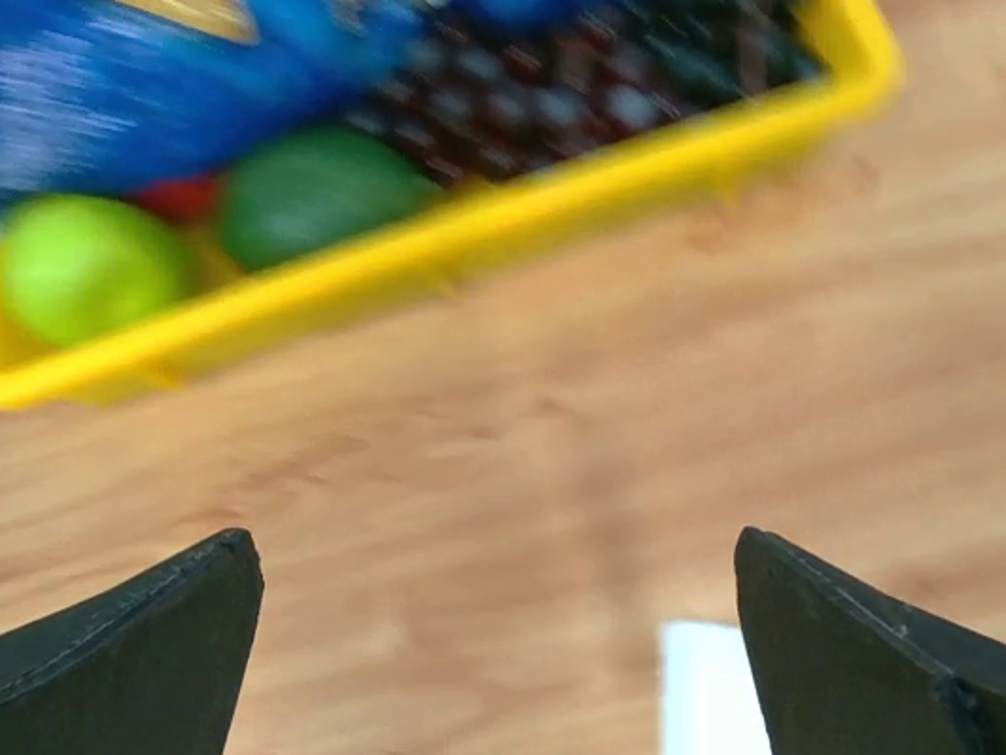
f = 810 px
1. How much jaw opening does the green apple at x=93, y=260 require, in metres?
About 0.067 meters.
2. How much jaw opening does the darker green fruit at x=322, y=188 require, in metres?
About 0.046 meters.
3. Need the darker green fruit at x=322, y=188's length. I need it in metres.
Probably 0.077 meters.
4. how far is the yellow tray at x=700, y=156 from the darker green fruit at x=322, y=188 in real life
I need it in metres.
I get 0.141 meters.
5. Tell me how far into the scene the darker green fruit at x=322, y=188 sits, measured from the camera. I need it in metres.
I'd estimate 0.309 meters.
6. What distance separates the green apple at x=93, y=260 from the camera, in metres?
0.305 meters or so.
